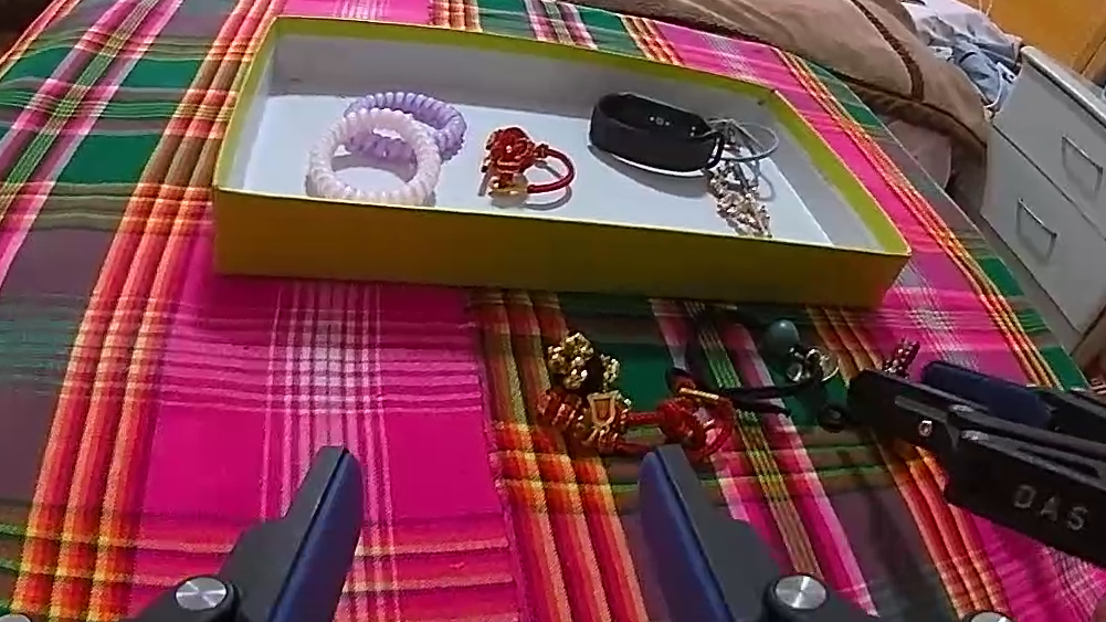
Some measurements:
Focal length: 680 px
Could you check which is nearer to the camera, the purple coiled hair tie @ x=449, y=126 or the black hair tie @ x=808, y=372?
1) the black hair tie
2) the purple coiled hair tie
1) the black hair tie
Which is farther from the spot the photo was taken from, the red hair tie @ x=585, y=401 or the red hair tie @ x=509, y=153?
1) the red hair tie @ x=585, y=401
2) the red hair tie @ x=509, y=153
2) the red hair tie @ x=509, y=153
